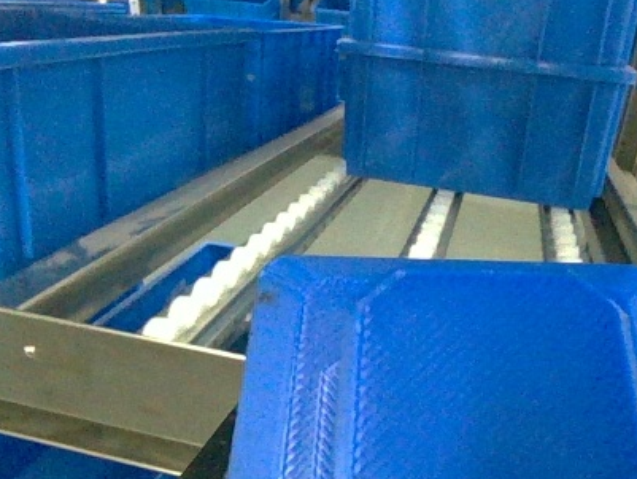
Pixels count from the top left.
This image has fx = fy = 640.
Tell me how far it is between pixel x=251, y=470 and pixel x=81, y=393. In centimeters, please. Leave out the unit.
39.2
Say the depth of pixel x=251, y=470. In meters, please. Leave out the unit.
0.063
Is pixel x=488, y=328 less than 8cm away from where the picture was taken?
yep
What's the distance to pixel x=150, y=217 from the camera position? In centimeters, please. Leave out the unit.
59.9
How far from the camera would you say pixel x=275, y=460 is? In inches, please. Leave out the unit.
2.5
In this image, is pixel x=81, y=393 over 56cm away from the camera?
nope
